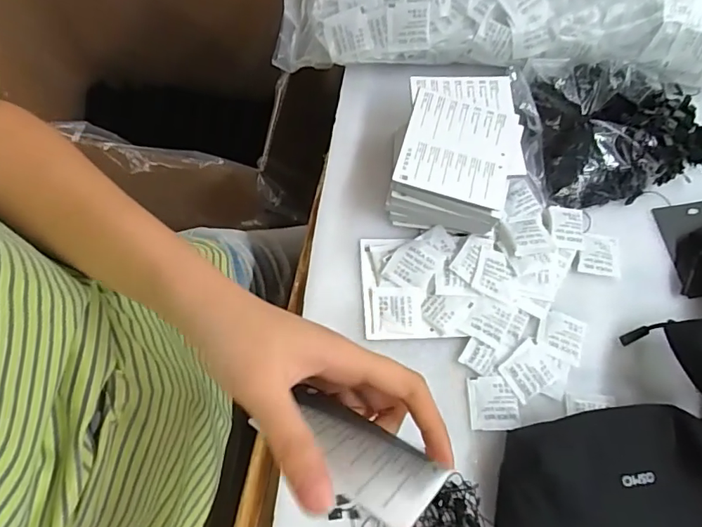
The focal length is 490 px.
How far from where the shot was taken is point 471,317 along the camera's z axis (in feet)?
1.360

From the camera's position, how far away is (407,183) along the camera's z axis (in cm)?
40.1

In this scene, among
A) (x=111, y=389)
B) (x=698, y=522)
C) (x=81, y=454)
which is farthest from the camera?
(x=698, y=522)

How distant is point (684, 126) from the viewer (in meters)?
0.468

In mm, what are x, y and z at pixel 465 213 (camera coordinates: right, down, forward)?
(95, -41, 408)

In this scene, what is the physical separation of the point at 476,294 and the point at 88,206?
30.0cm

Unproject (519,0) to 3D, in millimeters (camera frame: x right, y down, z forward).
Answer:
(156, -244, 461)

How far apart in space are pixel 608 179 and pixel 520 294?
0.140 m

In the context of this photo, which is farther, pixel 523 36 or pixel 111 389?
pixel 523 36

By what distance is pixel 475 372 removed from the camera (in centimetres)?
40.3

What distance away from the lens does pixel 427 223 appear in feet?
1.431

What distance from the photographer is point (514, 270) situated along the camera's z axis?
42.8 cm

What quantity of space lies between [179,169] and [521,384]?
489mm

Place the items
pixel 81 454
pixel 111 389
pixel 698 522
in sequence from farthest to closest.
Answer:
pixel 698 522 > pixel 111 389 > pixel 81 454

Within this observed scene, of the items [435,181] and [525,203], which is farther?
[525,203]

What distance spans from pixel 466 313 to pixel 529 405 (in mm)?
88

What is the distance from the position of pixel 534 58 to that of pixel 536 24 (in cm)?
2.9

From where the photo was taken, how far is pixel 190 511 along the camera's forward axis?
378 millimetres

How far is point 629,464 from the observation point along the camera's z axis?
360 mm

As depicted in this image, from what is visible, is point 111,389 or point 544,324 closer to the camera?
point 111,389

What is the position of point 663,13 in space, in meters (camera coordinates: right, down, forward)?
(0.291, -0.233, 0.467)

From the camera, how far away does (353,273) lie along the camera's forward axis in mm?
429

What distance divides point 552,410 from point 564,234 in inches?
6.17
